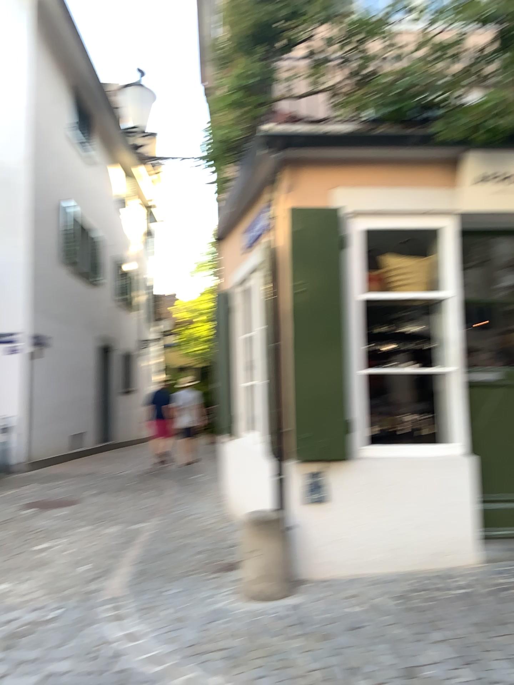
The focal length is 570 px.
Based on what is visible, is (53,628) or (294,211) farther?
(294,211)

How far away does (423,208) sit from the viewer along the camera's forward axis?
397 centimetres

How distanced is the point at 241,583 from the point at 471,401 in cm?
209

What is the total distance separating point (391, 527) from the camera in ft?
12.2

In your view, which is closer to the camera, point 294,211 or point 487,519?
point 294,211

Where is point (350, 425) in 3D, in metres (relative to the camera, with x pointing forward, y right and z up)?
(3.72, 0.62, -0.59)

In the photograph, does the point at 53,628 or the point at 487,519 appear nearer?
the point at 53,628

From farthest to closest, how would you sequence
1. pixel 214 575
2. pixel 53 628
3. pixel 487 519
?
pixel 487 519, pixel 214 575, pixel 53 628

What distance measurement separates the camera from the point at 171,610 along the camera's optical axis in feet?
10.7

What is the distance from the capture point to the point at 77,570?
417 centimetres

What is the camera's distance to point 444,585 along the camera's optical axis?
339cm

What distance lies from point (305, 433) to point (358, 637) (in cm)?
125

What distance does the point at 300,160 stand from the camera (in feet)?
13.0

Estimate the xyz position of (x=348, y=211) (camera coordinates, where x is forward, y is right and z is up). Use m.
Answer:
(3.91, 0.63, 0.85)

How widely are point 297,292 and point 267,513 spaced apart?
143 cm

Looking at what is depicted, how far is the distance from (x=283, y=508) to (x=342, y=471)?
46 centimetres

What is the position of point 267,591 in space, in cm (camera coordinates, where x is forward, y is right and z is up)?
(331, 7, -149)

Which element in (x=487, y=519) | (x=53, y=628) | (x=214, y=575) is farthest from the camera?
(x=487, y=519)

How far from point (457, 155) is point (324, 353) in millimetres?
1649

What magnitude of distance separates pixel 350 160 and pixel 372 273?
0.79 m

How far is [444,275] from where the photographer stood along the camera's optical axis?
13.0ft

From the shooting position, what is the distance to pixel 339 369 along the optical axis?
3717 millimetres

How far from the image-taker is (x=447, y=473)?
12.4 ft
